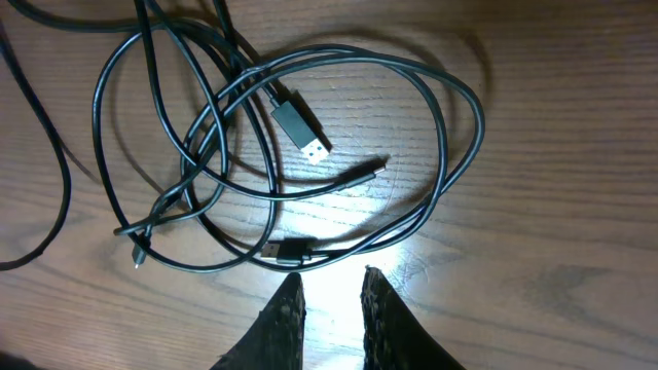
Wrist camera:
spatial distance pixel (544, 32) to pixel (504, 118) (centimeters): 4.2
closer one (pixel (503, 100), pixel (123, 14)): pixel (503, 100)
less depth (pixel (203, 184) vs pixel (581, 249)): pixel (581, 249)
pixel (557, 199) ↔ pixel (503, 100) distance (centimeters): 6.4
